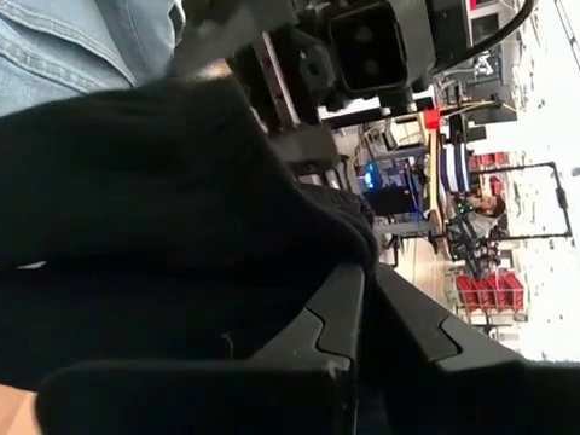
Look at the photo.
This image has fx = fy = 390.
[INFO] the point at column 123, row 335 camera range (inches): 5.2
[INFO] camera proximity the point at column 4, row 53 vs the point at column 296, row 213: point at column 296, row 213
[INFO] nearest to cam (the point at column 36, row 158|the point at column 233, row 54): point at column 36, row 158
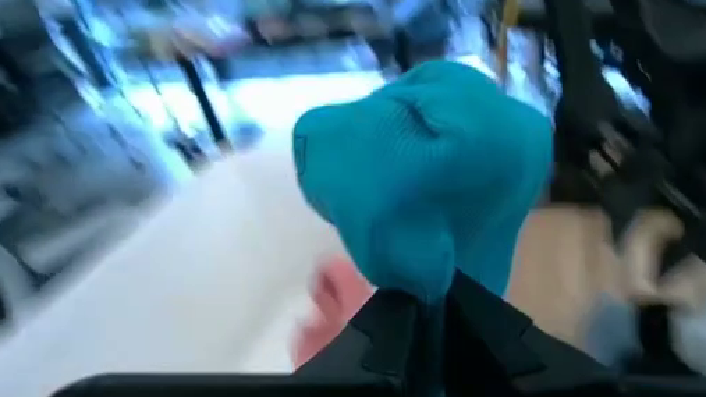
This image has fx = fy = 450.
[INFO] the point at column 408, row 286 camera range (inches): 3.5
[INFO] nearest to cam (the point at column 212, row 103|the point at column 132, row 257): point at column 132, row 257
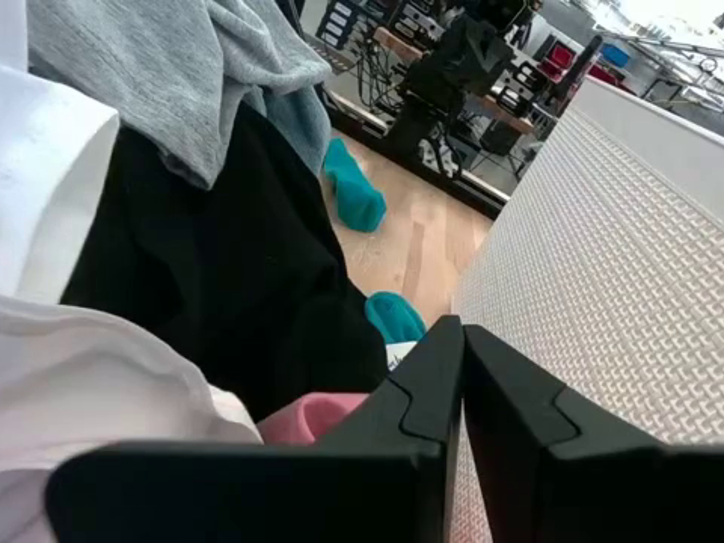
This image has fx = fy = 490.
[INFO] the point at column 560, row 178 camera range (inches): 12.5
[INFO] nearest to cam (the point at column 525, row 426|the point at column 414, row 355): point at column 525, row 426
